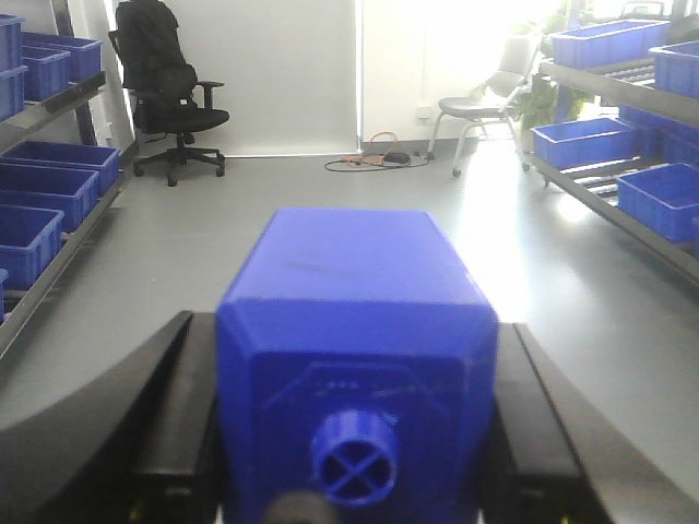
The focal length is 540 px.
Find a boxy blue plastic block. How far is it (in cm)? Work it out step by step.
Position in the image: (357, 326)
Opposite edges: (218, 366), (494, 366)
Size in pixels = 494 - 218 = 276 px
Real size: about 4.0 cm
Depth = focal length * real size / size in pixels = 540 * 4.0 / 276 = 7.8 cm
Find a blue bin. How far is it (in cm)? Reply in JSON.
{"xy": [30, 246], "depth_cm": 175.9}
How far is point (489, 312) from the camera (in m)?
0.08
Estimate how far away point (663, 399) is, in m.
1.56
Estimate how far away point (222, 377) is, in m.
0.08
